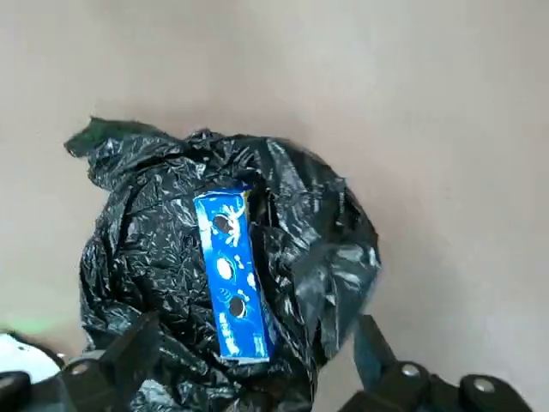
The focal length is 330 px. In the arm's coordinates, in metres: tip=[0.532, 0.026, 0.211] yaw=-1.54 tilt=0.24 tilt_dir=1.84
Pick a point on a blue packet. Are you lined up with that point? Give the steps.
Blue packet: pixel (246, 335)
Going straight down, the gripper lands at: (300, 250)
Error right in the image ~ -0.063 m
Error up in the image ~ -0.108 m
Image right, in the arm's axes = (cos(yaw), sin(yaw)) = (cos(-1.54), sin(-1.54)) = (0.031, -1.000)
Image up, in the arm's axes = (-sin(yaw), cos(yaw)) = (1.000, 0.031)
Move = error right * image right + error up * image up = -0.063 * (0.031, -1.000) + (-0.108) * (1.000, 0.031) = (-0.110, 0.060) m
New position = tip + move = (0.532, 0.026) + (-0.110, 0.060) = (0.422, 0.086) m
Distance to move = sqrt((-0.110)**2 + 0.060**2) = 0.125 m
Lined up (within 0.02 m)? 0.125 >= 0.02, so no
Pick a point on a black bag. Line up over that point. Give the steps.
Black bag: pixel (141, 265)
Going straight down, the gripper lands at: (300, 250)
Error right in the image ~ -0.223 m
Error up in the image ~ -0.066 m
Image right, in the arm's axes = (cos(yaw), sin(yaw)) = (cos(-1.54), sin(-1.54)) = (0.031, -1.000)
Image up, in the arm's axes = (-sin(yaw), cos(yaw)) = (1.000, 0.031)
Move = error right * image right + error up * image up = -0.223 * (0.031, -1.000) + (-0.066) * (1.000, 0.031) = (-0.073, 0.221) m
New position = tip + move = (0.532, 0.026) + (-0.073, 0.221) = (0.459, 0.247) m
Distance to move = sqrt((-0.073)**2 + 0.221**2) = 0.233 m
Lined up to begin with (within 0.02 m)? 0.233 >= 0.02, so no
